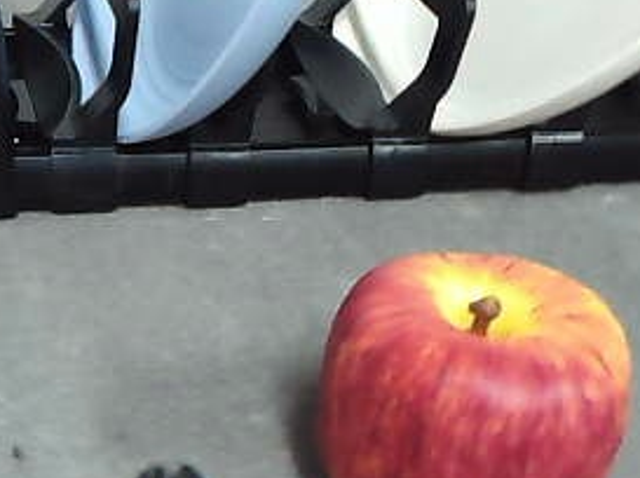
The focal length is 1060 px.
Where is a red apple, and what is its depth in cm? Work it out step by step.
Location: (474, 369)
Opposite edges: (323, 401), (627, 421)
Size in pixels = sqrt((627 - 323)^2 + (421 - 401)^2) = 305 px
Real size ≈ 6.7 cm
Distance = focal length * real size / size in pixels = 1060 * 6.7 / 305 = 23.3 cm
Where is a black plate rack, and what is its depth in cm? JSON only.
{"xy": [308, 132], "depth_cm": 43.5}
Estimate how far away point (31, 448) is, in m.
0.288
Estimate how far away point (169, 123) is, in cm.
35.8
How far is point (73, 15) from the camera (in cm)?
45.4
